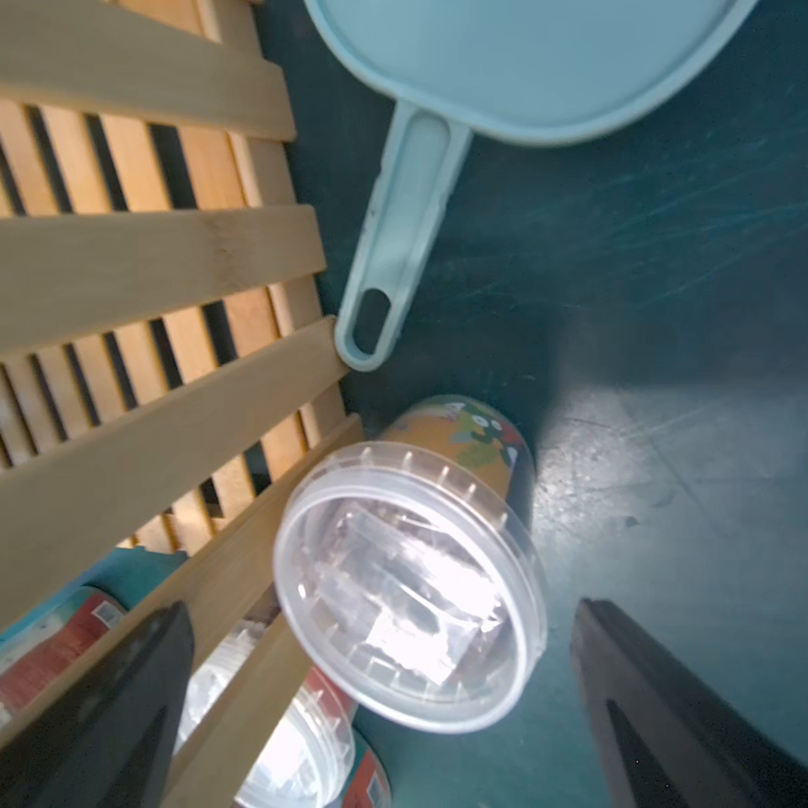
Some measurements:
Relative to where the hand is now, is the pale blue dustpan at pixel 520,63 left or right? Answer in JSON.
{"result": "right"}

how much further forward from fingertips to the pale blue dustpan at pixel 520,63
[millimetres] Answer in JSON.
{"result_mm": 76}

